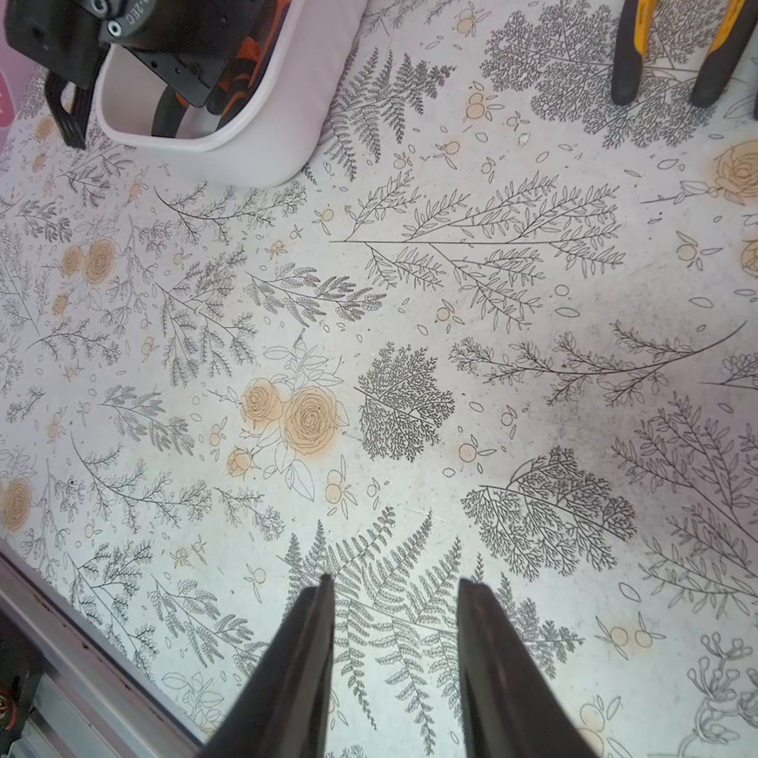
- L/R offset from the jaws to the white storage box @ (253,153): left 8.6 centimeters
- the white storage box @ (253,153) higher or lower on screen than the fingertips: higher
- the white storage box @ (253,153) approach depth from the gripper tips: 22.6 centimeters
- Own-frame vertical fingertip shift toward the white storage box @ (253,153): up
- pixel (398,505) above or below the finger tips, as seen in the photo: above
